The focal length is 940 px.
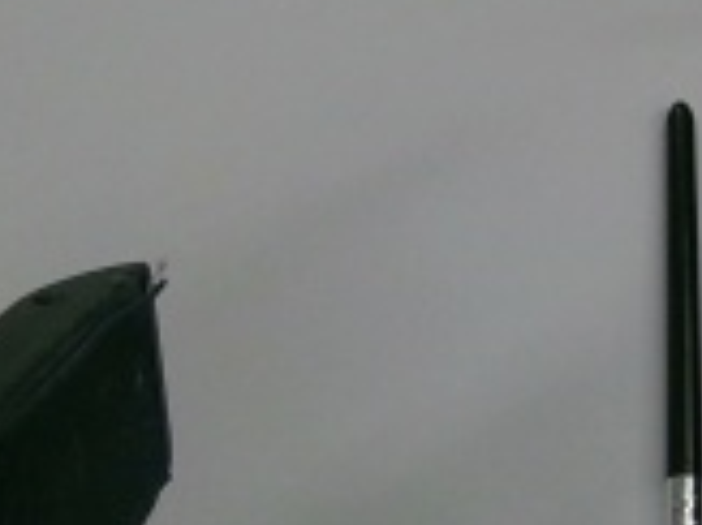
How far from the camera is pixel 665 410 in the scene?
18.0 centimetres

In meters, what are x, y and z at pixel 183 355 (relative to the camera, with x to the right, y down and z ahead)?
(-0.034, 0.019, 0.202)

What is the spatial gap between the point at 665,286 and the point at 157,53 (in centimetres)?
14.8

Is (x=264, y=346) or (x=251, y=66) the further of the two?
(x=251, y=66)

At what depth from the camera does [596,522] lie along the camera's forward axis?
171mm

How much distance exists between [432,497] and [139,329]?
0.100 m

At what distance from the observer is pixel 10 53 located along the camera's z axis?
26.4cm

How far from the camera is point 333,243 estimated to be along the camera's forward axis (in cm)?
21.6

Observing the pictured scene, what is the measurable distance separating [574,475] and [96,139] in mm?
143

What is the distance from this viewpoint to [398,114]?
0.784 ft

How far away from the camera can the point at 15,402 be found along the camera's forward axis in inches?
2.91

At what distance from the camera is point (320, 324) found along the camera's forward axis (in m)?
0.203

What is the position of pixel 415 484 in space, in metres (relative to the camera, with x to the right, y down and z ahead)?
(0.013, 0.042, 0.179)

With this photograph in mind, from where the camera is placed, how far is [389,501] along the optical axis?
17.8cm

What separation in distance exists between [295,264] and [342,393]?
3.5 centimetres

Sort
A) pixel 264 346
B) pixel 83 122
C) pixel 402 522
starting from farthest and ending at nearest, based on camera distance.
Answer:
pixel 83 122, pixel 264 346, pixel 402 522

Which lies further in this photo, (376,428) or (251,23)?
(251,23)

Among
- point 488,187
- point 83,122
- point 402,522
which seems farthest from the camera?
point 83,122

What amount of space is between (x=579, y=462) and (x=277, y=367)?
6.4cm

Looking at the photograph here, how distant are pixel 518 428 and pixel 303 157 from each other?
0.289 ft

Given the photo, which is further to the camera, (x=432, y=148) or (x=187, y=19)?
(x=187, y=19)

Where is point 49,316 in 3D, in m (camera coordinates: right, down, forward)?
(-0.026, 0.005, 0.087)

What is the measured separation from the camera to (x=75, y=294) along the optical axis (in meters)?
0.091
